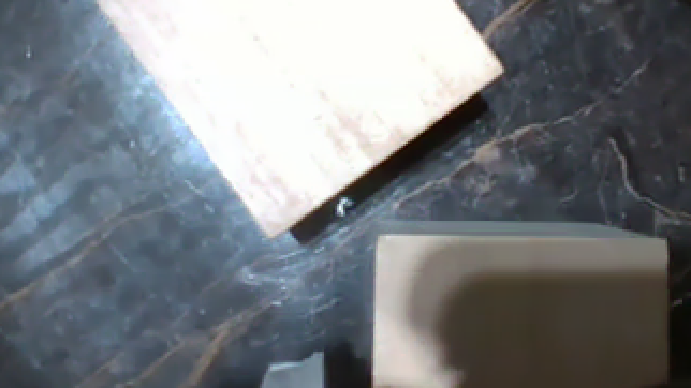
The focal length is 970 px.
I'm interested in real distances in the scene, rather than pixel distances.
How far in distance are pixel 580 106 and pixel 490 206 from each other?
35 millimetres

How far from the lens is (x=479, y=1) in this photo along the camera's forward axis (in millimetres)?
250

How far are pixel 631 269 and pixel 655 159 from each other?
3.68 inches

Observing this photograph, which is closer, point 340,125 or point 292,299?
point 340,125

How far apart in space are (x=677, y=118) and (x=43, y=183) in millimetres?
164

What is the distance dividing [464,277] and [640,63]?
0.11m

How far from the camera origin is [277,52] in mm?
194

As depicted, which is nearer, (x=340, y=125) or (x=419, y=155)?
(x=340, y=125)

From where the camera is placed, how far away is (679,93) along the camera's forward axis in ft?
0.82

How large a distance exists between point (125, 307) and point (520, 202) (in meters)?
0.10

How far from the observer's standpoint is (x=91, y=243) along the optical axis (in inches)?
9.84

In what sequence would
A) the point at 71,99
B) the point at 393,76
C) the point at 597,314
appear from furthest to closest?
the point at 71,99 → the point at 393,76 → the point at 597,314

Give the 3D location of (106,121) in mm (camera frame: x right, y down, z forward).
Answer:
(-62, -19, 250)

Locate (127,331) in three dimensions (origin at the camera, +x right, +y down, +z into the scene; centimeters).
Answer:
(-5.6, 3.5, 25.0)

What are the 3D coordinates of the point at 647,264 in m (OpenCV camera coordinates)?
(0.051, 0.012, 0.166)

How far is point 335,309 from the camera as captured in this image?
0.25 metres

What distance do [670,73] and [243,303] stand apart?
125 millimetres

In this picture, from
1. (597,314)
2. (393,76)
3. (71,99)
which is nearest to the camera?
(597,314)

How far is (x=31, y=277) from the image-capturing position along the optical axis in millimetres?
250

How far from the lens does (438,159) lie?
0.25m

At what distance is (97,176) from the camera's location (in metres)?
0.25

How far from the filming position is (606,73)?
0.25 m
